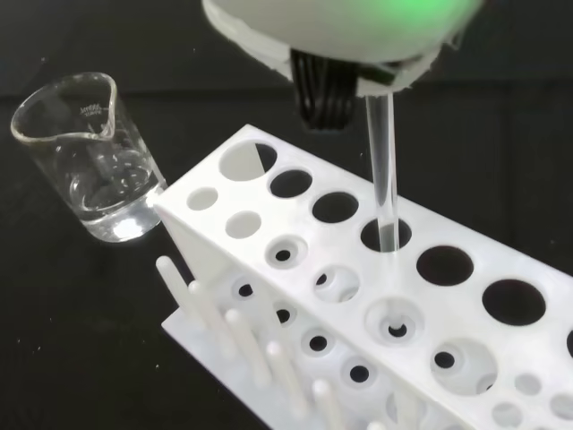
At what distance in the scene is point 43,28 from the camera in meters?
0.651

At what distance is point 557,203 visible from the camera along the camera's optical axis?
338 mm

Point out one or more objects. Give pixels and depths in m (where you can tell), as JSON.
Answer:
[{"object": "white rack", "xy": [359, 296], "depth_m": 0.215}, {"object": "clear rod", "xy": [382, 170]}, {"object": "beaker", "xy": [93, 161]}]

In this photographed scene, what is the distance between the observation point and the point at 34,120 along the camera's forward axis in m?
0.354

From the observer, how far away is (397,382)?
19.8 cm

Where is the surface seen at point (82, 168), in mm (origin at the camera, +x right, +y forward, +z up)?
(-129, 345, 30)

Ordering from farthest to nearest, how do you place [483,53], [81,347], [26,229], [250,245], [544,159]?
[483,53]
[26,229]
[544,159]
[81,347]
[250,245]

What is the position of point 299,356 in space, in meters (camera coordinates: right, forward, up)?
(0.006, 0.297, -0.076)

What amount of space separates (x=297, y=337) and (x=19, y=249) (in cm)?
23.2

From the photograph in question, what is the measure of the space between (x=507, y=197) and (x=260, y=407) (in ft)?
0.654

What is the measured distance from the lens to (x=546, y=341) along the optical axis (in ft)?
0.615

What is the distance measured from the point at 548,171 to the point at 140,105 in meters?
0.345

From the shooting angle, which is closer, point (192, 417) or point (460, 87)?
point (192, 417)

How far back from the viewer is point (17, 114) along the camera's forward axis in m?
0.345

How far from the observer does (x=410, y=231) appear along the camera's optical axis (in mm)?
233

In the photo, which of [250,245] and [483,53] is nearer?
[250,245]

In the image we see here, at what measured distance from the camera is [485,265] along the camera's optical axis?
0.695ft

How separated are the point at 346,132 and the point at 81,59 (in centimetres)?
32.4
